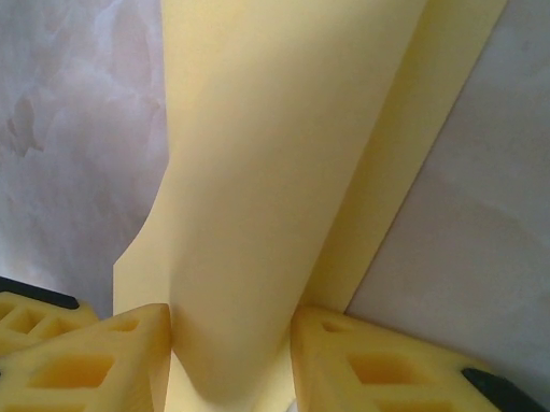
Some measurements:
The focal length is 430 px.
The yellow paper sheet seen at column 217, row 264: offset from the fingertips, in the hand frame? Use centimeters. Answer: Left 0.4 cm / up 1.2 cm / forward 0.7 cm.
